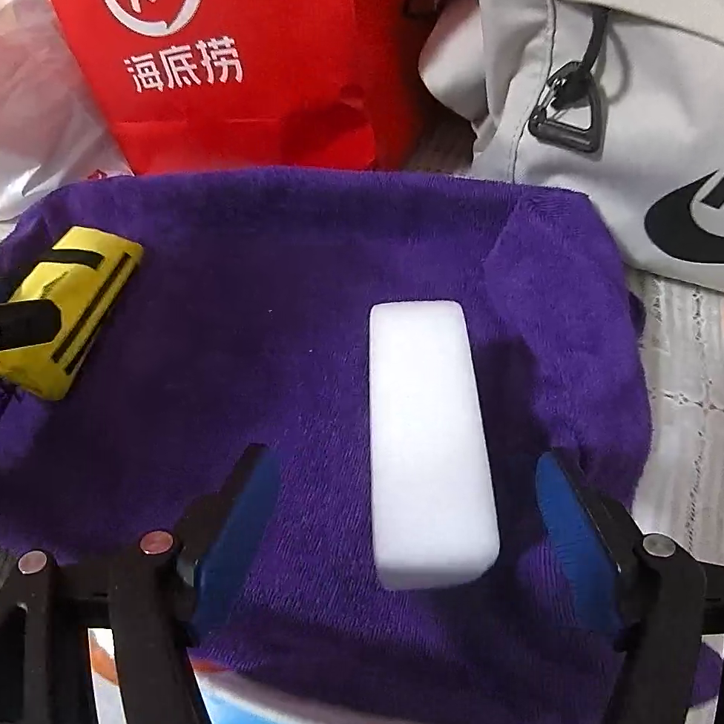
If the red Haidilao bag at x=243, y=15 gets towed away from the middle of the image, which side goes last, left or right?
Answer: right
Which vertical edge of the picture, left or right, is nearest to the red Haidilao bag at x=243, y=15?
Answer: left
